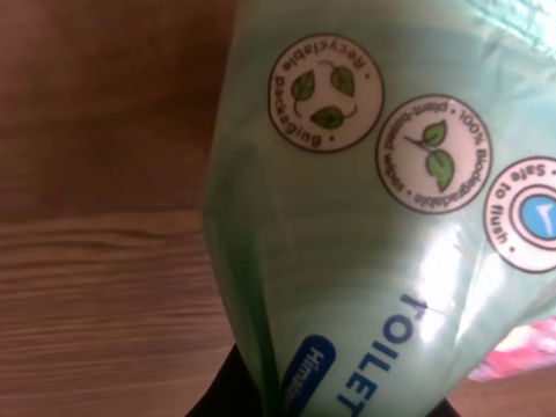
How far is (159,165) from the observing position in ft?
0.52

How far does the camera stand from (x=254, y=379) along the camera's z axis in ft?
0.21

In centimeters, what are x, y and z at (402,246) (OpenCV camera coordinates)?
(2.4, 0.7, 7.1)

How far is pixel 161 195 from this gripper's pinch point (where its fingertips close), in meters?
0.10

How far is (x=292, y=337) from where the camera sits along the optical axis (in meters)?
0.07

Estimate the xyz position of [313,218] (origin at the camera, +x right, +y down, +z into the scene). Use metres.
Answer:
(0.007, 0.002, 0.076)

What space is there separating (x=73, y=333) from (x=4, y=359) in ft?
0.13

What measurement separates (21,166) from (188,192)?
0.07 metres

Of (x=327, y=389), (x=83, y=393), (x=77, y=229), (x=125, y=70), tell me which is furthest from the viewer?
(x=83, y=393)

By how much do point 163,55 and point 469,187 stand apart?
117mm

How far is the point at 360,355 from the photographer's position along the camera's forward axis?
62 millimetres

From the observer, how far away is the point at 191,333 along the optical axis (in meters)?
0.19

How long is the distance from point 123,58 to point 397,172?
115mm

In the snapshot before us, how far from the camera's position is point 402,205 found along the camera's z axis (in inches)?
2.93

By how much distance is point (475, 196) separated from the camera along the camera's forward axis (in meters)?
0.08

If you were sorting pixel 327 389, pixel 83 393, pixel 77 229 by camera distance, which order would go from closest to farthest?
1. pixel 327 389
2. pixel 77 229
3. pixel 83 393

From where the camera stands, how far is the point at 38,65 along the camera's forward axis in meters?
0.14

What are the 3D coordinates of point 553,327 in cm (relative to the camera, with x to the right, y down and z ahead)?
(9.2, 4.0, 11.6)

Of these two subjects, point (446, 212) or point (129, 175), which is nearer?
point (446, 212)

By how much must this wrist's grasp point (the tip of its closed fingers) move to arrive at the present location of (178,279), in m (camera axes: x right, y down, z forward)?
(-0.054, -0.001, 0.086)

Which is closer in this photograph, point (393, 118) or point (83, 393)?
point (393, 118)

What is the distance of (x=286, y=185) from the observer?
81mm

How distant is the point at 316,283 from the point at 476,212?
1.51 inches

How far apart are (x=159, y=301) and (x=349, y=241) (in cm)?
13.9

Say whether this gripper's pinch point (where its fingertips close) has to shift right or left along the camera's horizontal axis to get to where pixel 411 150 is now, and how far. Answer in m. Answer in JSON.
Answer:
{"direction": "right", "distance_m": 0.020}

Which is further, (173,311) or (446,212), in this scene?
(173,311)

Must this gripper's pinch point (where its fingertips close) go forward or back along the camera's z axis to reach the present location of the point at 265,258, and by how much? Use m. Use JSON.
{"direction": "back", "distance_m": 0.017}
